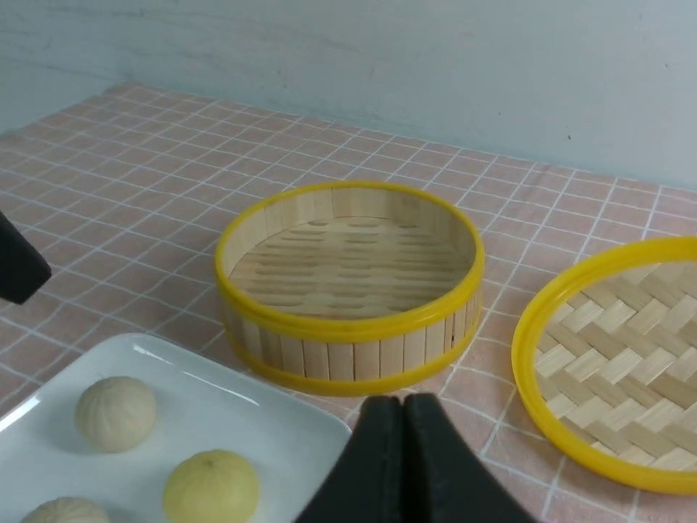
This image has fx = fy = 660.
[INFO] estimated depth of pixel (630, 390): 47 cm
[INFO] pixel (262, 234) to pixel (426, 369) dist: 21 cm
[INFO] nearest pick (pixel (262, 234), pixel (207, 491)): pixel (207, 491)
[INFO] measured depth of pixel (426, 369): 50 cm
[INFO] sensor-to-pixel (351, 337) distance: 46 cm
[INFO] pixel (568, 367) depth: 50 cm
